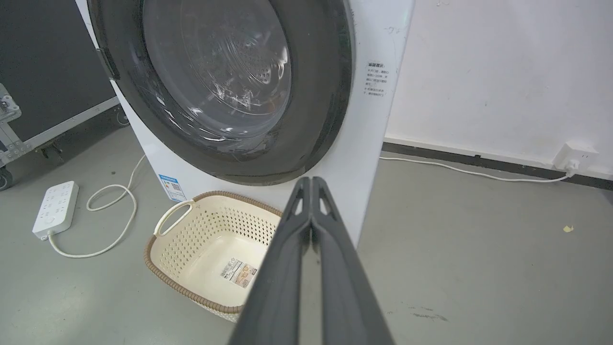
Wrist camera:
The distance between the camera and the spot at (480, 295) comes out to 549 mm.
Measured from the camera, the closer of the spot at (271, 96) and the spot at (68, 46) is the spot at (271, 96).
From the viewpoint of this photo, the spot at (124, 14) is 393 mm away.
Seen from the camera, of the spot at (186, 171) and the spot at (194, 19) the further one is the spot at (186, 171).
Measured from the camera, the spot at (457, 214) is 739 mm away.
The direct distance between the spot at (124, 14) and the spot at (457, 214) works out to 965 mm.
